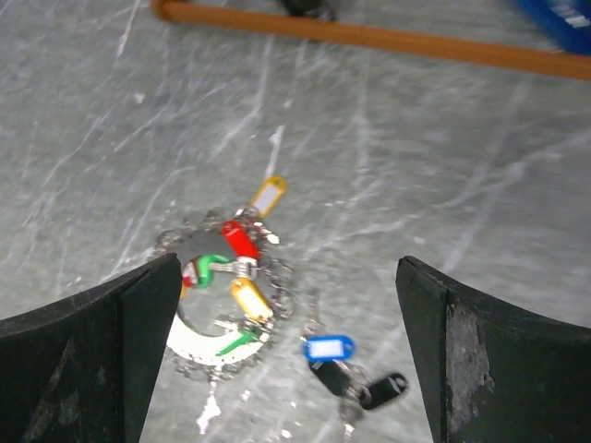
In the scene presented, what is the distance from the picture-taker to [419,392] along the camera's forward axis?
1.076ft

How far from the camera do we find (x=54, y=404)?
0.230 ft

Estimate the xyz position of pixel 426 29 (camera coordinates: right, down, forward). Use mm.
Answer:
(125, -190, 362)

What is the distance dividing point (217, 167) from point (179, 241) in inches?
3.54

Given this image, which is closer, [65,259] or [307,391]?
[307,391]

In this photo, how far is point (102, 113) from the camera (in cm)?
43.3

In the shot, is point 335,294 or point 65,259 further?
point 65,259

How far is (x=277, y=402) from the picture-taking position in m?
0.353

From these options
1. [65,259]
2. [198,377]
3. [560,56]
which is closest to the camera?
[560,56]

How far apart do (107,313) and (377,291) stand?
0.931 feet

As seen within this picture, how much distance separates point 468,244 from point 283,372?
0.707ft

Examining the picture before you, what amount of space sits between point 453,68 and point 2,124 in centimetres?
54.6

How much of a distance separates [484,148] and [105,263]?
1.370 feet

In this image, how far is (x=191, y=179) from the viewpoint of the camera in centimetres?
39.9

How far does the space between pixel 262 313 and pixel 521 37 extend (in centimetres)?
36.6

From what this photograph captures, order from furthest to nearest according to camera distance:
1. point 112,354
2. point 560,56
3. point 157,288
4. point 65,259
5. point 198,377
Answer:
point 65,259 > point 198,377 > point 560,56 > point 157,288 > point 112,354

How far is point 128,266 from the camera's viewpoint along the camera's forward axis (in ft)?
1.323

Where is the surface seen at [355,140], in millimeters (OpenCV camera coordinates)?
(54, -79, 366)

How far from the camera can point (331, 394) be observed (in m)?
0.343

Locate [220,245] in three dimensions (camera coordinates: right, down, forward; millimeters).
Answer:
(-87, 28, 383)

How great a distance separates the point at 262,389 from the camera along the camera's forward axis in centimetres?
35.7

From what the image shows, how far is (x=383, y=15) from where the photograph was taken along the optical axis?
0.373 metres

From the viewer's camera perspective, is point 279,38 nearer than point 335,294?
No
